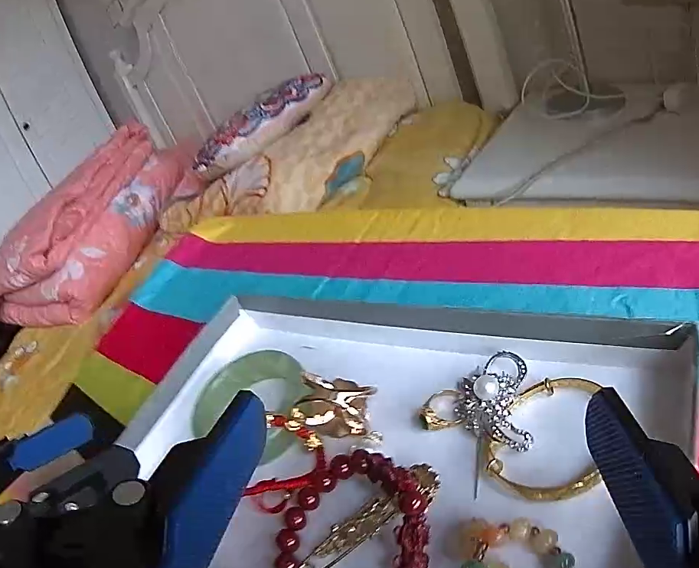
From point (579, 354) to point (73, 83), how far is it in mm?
2447

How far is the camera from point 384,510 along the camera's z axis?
0.183 m

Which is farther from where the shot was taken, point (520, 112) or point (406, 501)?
point (520, 112)

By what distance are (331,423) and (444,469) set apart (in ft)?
0.207

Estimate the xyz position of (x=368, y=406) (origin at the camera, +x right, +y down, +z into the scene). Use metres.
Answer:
(0.009, 0.064, 0.242)

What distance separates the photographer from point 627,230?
0.256 meters

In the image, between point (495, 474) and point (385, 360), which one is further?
point (385, 360)

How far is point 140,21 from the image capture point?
1.381 meters

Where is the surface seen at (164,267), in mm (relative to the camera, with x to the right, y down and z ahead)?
(-208, -17, 500)

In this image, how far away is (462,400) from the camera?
215 mm

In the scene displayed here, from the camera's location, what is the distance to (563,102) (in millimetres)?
760

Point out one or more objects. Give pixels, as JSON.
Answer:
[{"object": "gold bangle", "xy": [552, 485]}]

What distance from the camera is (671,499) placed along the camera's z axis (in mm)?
62

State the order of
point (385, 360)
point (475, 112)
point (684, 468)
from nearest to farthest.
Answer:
point (684, 468), point (385, 360), point (475, 112)

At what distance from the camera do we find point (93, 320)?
97.7 centimetres

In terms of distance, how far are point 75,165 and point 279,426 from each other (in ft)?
7.457

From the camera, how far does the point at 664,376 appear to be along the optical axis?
167 millimetres

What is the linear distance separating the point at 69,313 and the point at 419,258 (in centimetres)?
100.2
